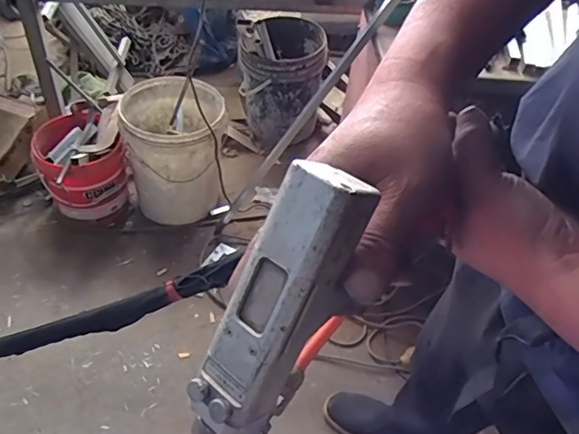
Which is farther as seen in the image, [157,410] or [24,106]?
[24,106]

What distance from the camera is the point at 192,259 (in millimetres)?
1522

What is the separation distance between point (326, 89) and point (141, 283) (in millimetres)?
749

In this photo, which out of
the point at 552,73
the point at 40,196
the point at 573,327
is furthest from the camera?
the point at 40,196

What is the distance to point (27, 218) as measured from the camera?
154.9 centimetres

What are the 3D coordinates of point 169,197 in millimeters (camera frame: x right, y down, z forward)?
(-357, -57, 1513)

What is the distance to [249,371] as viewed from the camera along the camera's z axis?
23.1 centimetres

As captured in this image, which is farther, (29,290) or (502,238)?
(29,290)

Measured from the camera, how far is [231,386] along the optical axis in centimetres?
23.8

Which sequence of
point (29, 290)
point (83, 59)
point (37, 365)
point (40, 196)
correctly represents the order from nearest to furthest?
point (37, 365) → point (29, 290) → point (40, 196) → point (83, 59)

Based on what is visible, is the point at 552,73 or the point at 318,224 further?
the point at 552,73

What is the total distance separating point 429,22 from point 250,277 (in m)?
0.180

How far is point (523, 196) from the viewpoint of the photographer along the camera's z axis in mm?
301

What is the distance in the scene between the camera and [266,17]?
5.855ft

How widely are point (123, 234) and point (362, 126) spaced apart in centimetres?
139.9

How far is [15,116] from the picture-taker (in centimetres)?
167.0

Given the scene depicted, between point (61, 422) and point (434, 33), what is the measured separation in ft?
3.898

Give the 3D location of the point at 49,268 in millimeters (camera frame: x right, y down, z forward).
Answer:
(-692, 148, 1449)

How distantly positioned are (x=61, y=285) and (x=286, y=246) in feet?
4.425

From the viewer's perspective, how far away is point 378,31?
1.106 metres

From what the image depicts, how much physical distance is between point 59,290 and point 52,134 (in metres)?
0.456

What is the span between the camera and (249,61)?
1.664 metres

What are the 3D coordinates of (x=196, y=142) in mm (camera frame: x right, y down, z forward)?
(-251, -199, 1361)
